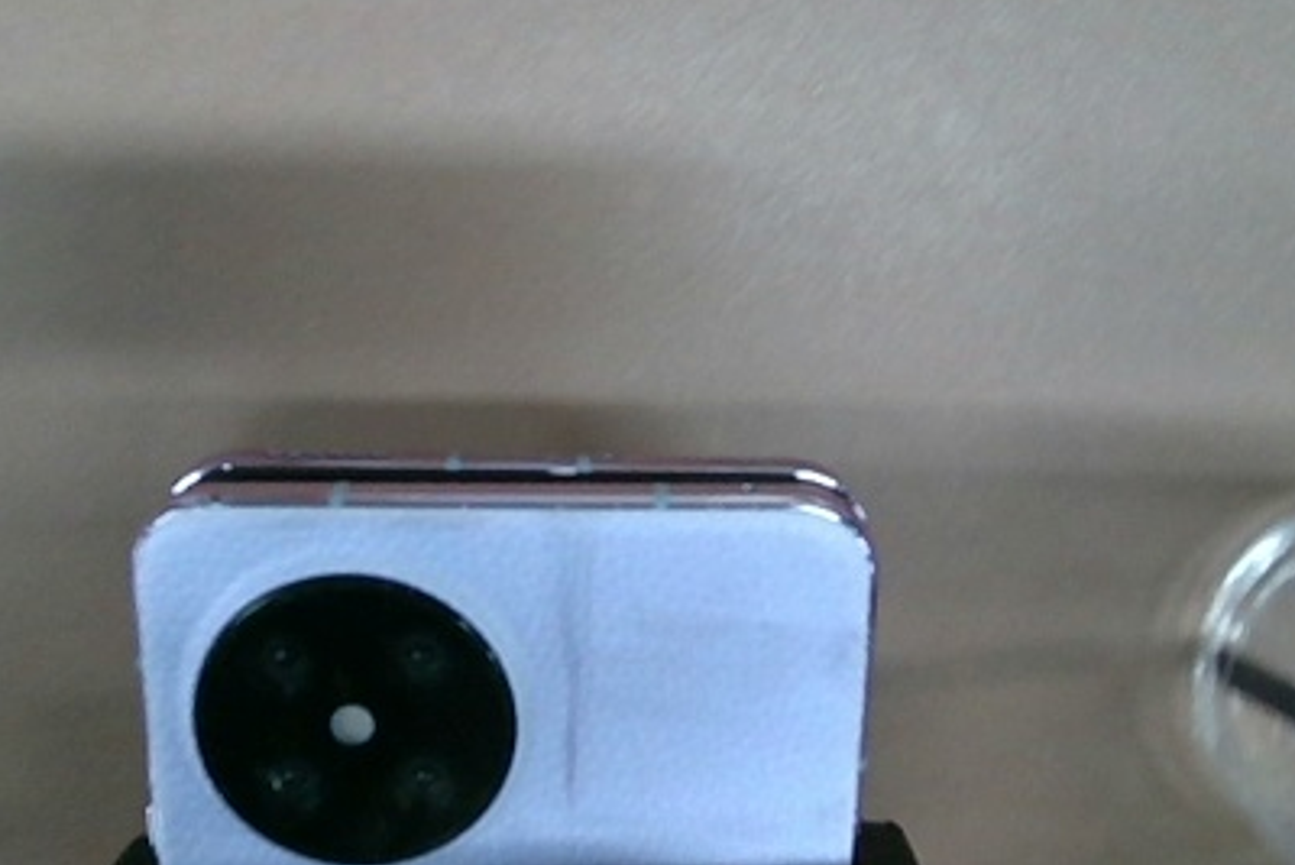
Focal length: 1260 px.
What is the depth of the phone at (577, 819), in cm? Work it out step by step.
Actual span ≈ 7.2 cm
Edges: (150, 819), (856, 819)
Span in pixels = 856 − 150 = 706 px
Depth = focal length × actual span ÷ span in pixels = 1260 × 7.2 ÷ 706 = 12.8 cm
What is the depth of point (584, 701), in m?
0.12
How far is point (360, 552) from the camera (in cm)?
11.9
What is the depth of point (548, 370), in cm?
19.3
